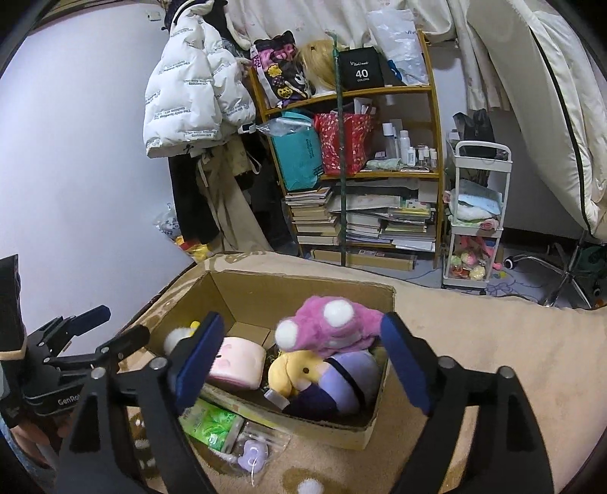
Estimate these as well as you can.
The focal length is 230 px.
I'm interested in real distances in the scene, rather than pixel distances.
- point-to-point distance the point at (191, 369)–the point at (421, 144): 110 centimetres.
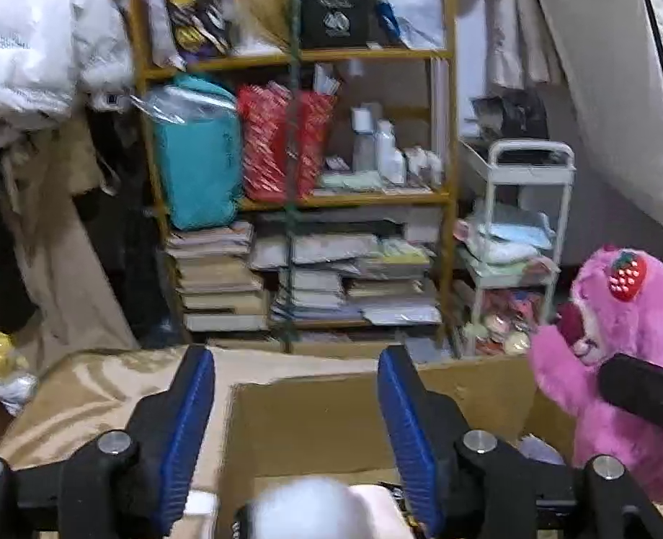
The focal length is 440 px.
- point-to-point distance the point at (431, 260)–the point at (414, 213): 12 centimetres.
